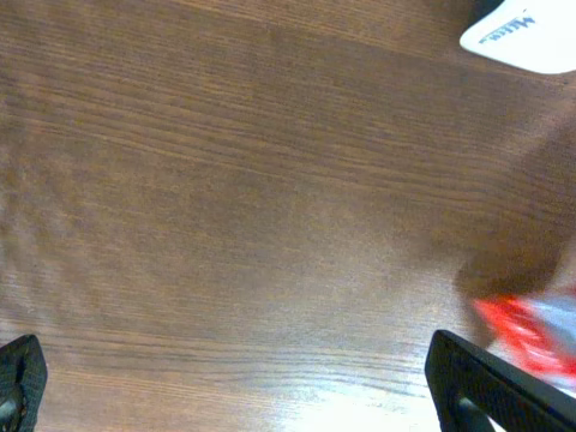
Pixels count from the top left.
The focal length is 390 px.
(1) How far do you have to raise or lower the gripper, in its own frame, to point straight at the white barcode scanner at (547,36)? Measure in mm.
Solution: Move 67 millimeters up.
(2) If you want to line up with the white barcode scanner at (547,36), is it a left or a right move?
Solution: Right!
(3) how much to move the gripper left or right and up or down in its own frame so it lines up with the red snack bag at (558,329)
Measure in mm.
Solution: Go 260 millimeters right and 148 millimeters down.
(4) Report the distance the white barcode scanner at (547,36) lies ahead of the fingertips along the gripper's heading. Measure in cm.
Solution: It's 20.3 centimeters.
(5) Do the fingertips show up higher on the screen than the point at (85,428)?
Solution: Yes.
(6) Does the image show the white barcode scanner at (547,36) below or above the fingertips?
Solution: In the image, the white barcode scanner at (547,36) is above the fingertips.
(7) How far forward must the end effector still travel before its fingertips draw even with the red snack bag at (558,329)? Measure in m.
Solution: Estimated 0.172 meters.
